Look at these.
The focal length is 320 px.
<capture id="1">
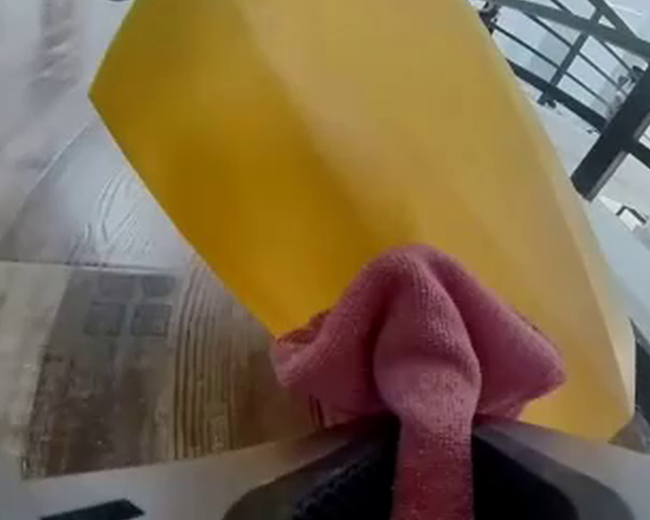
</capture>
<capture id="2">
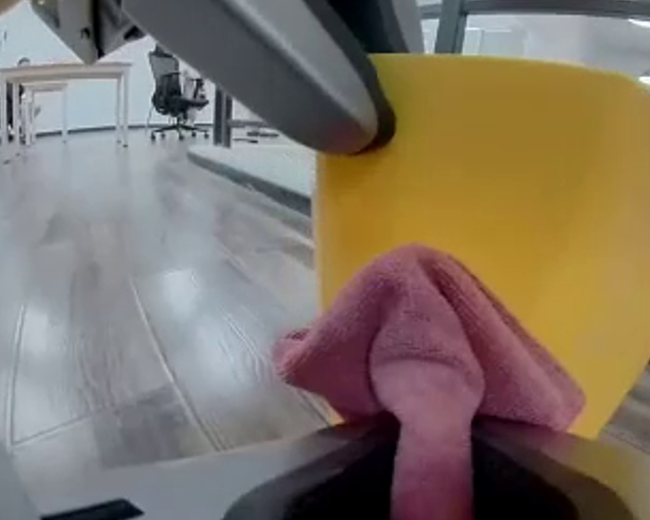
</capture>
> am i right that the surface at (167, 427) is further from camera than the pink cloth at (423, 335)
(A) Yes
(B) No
A
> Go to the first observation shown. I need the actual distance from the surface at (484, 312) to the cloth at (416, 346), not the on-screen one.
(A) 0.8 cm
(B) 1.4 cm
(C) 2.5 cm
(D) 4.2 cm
C
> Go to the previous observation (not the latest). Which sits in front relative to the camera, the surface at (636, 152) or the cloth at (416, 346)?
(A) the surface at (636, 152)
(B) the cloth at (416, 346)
B
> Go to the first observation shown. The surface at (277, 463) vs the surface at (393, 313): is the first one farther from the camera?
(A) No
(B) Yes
A
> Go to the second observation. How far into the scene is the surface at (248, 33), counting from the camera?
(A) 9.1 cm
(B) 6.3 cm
B
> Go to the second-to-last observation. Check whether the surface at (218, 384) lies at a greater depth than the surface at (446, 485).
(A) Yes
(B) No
A
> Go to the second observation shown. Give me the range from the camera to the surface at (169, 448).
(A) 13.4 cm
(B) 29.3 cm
B
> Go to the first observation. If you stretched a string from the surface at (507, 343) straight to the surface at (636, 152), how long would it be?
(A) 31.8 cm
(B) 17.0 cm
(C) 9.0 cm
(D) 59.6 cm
D
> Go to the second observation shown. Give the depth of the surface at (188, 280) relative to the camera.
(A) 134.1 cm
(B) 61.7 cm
B
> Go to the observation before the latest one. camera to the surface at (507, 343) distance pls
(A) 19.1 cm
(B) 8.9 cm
B
